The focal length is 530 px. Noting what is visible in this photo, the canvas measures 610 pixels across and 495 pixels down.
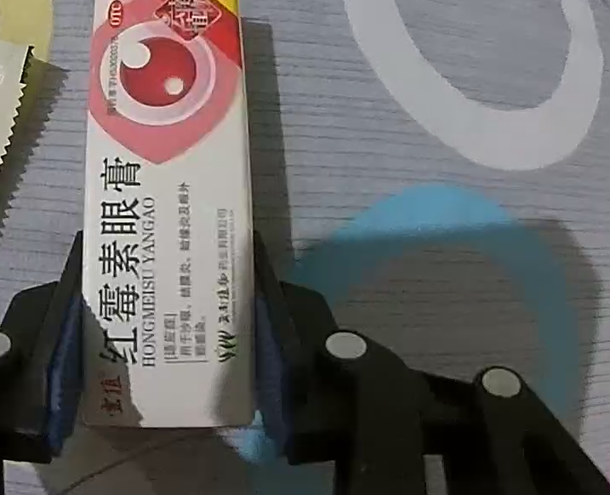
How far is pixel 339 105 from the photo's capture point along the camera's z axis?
135mm

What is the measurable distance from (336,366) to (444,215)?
7.1 cm

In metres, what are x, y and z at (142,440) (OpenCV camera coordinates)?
(-0.035, 0.048, 0.116)

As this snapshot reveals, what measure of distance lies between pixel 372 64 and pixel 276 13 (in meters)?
0.030

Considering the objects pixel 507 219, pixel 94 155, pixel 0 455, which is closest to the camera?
pixel 0 455

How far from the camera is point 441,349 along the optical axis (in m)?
0.136

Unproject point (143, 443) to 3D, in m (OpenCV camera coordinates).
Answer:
(-0.035, 0.048, 0.116)

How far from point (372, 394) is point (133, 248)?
0.170 ft

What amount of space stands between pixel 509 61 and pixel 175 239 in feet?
0.387

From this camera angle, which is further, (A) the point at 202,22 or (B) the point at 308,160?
(B) the point at 308,160

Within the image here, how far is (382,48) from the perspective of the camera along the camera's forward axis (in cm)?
14.0

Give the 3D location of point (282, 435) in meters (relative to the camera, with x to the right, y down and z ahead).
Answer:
(-0.002, 0.029, 0.078)

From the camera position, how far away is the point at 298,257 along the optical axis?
0.129 meters

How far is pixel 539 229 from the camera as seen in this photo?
14.7cm

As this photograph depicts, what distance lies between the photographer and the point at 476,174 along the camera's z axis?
143mm

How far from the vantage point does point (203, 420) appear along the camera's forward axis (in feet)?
0.322

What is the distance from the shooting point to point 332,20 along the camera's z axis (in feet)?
0.449

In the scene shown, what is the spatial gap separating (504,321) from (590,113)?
0.076 metres

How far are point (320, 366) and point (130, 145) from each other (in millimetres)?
56

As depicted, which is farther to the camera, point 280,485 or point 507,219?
point 507,219

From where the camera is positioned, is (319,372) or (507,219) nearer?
(319,372)

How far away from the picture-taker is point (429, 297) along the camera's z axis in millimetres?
137

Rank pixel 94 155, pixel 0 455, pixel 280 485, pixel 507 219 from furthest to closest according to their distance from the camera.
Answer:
pixel 507 219 → pixel 280 485 → pixel 94 155 → pixel 0 455
